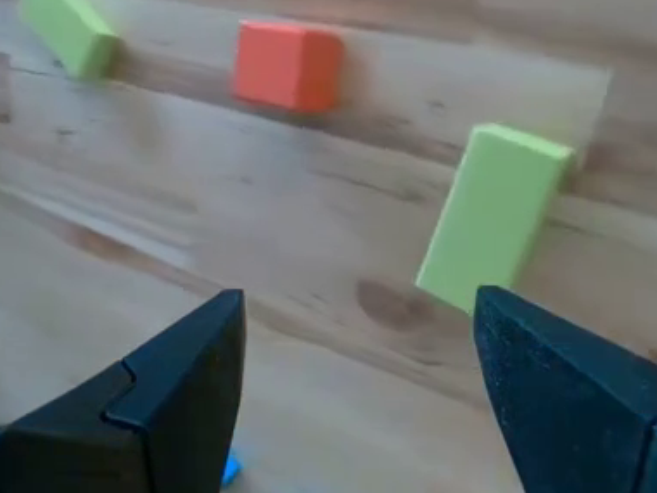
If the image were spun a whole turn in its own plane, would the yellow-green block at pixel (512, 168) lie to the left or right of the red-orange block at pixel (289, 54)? right
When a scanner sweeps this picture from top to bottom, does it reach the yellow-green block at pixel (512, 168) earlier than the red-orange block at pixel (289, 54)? no
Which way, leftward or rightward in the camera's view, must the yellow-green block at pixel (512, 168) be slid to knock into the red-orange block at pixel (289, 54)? leftward
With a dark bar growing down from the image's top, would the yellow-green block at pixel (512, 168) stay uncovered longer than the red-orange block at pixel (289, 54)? yes
